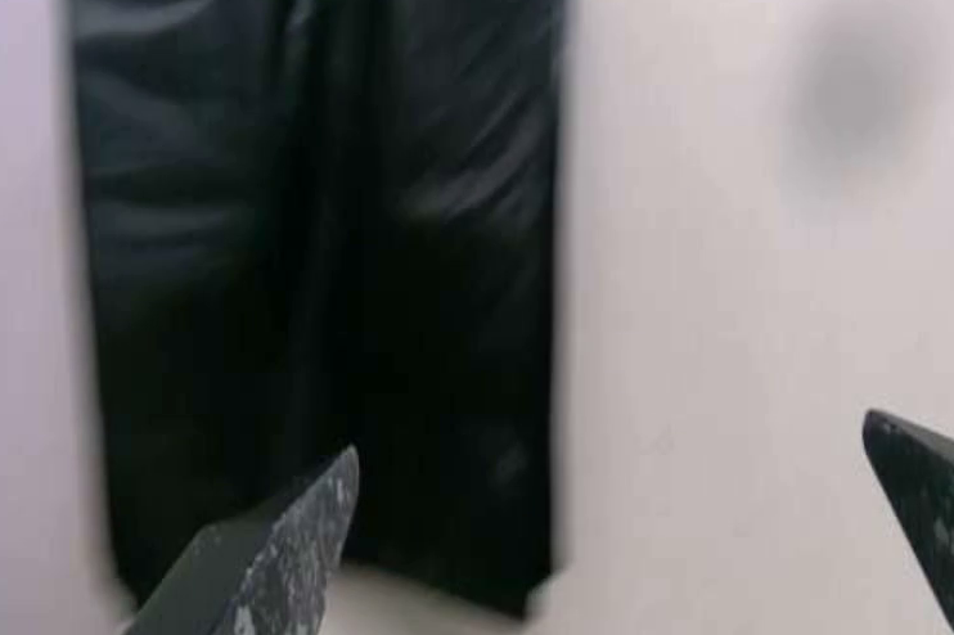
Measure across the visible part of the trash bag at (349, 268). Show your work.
Actual size ≈ 23.6 cm
Opposite edges: (89, 268), (552, 268)
Apparent size = 552 - 89 = 463 px
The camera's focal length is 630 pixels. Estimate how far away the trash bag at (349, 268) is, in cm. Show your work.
Distance = focal length × actual size / apparent size = 630 × 23.6 / 463 = 32.1 cm
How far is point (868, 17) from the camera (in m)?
0.371
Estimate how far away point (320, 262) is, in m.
0.356
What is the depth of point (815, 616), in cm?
40.5
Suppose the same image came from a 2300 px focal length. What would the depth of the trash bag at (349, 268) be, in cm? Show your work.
Distance = focal length × actual size / apparent size = 2300 × 23.6 / 463 = 117.2 cm
